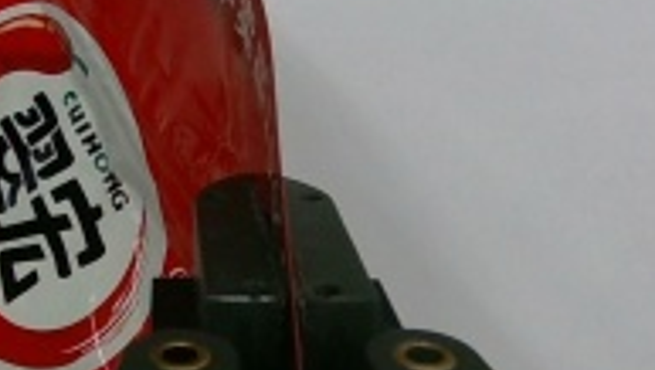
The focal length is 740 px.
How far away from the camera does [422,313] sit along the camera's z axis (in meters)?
0.217

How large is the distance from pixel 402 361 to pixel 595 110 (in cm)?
23.7

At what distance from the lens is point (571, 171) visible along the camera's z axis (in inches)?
10.49

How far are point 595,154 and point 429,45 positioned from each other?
68mm

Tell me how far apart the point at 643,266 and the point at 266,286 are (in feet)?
0.648

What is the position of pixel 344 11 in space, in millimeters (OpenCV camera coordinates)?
(5, -64, 280)

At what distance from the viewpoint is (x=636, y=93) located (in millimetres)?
300

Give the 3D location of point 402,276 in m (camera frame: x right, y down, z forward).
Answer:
(0.020, 0.027, 0.221)

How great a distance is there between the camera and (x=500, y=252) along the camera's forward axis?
238 mm

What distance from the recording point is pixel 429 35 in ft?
0.937

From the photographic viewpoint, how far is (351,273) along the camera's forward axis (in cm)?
8.6

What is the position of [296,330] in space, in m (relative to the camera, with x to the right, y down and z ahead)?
(-0.004, 0.016, 0.081)

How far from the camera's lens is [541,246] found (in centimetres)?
24.4

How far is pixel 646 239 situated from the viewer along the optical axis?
0.259m

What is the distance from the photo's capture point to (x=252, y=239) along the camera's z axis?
0.309 ft

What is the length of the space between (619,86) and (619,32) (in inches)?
1.27
